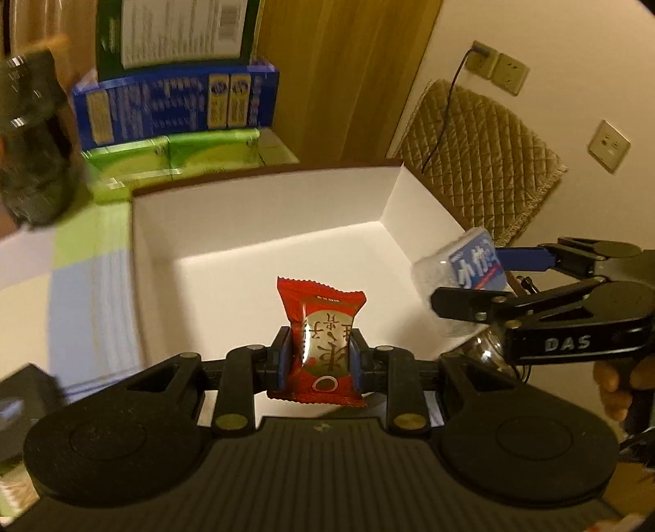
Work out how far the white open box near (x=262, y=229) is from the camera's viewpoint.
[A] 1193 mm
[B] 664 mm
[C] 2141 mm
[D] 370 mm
[D] 370 mm
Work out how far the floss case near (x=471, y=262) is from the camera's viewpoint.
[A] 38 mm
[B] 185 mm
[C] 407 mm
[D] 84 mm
[B] 185 mm
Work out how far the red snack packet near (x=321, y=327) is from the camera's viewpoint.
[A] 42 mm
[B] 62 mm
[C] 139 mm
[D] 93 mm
[C] 139 mm
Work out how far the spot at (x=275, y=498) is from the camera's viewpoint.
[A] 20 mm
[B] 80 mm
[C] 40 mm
[C] 40 mm
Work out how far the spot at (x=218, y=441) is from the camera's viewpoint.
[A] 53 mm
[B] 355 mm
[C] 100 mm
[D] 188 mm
[A] 53 mm
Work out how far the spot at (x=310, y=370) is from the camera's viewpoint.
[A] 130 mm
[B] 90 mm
[A] 130 mm
